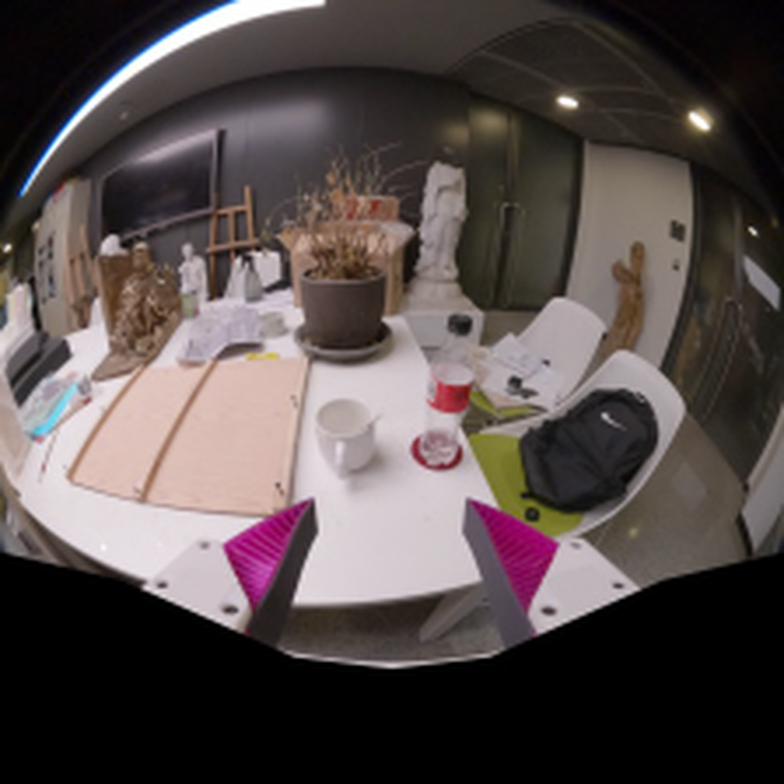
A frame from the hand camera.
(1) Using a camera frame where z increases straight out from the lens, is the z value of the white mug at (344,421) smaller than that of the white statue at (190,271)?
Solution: yes
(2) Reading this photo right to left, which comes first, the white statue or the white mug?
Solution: the white mug
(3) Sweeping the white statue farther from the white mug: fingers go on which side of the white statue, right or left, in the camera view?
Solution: right
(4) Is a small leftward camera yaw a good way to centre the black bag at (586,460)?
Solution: no
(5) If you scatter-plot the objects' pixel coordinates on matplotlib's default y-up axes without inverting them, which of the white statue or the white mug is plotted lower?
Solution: the white statue
